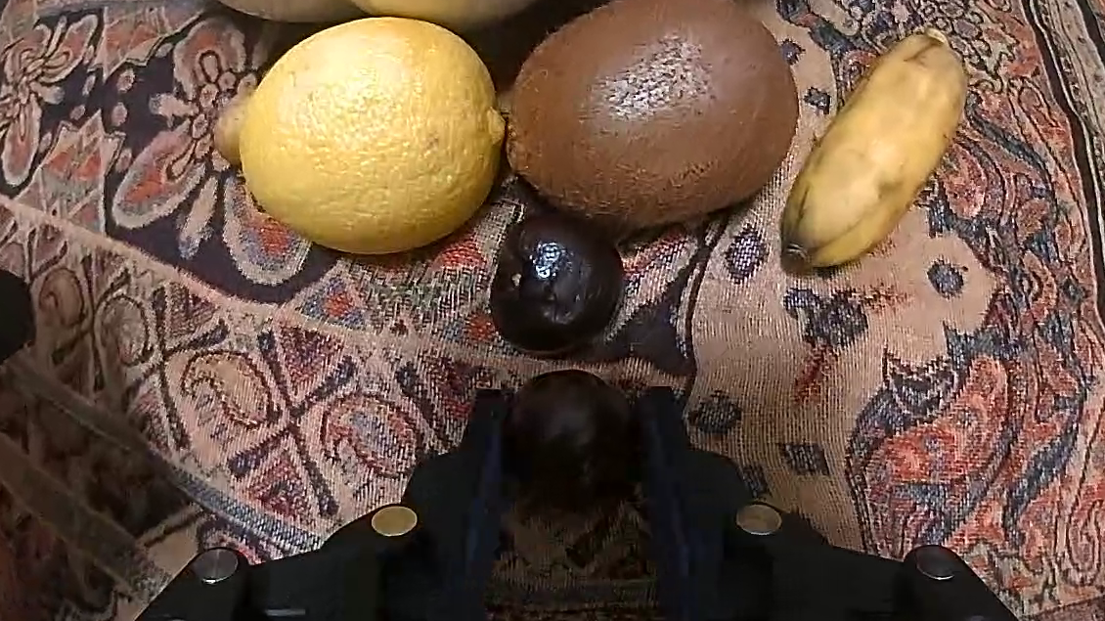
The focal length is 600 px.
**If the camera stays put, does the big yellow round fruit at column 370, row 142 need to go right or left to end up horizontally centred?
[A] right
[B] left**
[A] right

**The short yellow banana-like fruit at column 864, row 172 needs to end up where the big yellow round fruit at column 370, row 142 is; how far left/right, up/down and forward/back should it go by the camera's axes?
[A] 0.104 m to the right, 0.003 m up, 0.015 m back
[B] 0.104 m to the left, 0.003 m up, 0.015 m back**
[B] 0.104 m to the left, 0.003 m up, 0.015 m back

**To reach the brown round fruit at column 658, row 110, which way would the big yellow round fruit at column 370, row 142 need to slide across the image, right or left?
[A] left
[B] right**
[B] right

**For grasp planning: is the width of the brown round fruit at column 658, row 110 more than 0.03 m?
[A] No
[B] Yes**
[B] Yes

